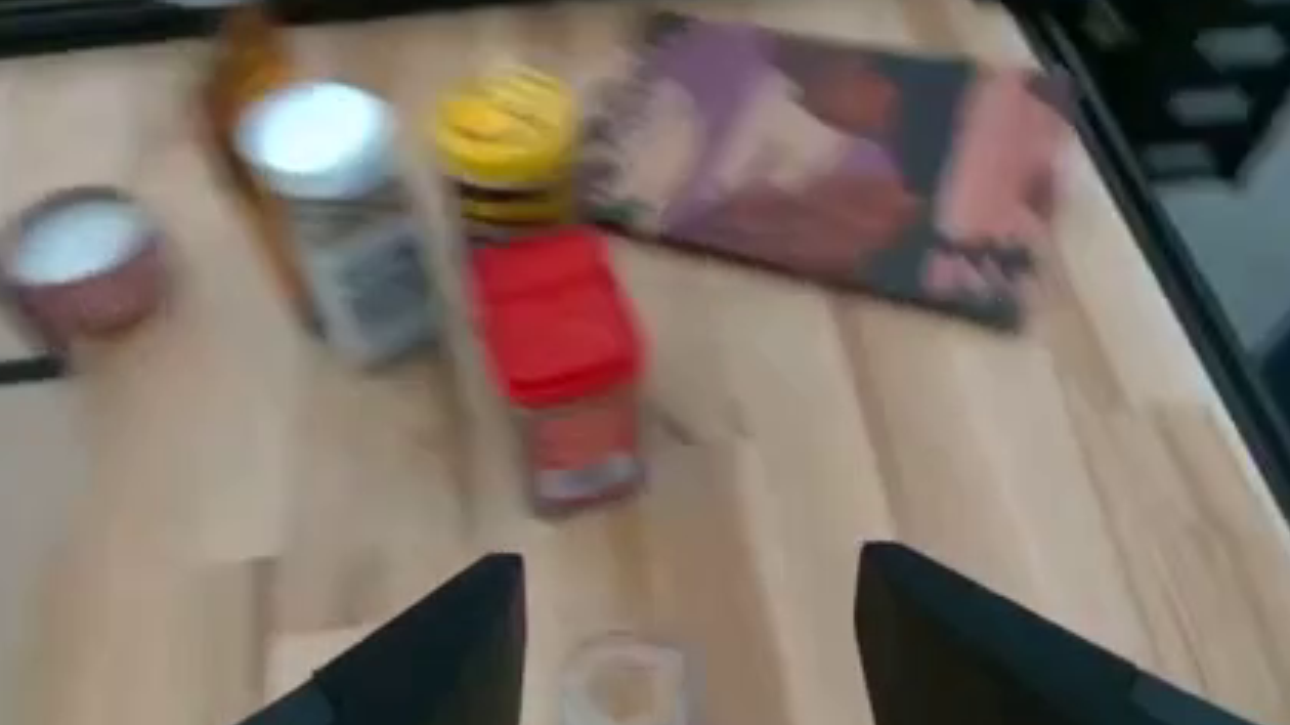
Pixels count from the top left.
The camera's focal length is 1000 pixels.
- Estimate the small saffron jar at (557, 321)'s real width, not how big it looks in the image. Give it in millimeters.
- 45 mm.
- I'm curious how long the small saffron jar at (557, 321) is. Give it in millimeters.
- 94 mm.
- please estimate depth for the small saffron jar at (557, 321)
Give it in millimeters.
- 314 mm.
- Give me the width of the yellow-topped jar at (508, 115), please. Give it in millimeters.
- 46 mm.
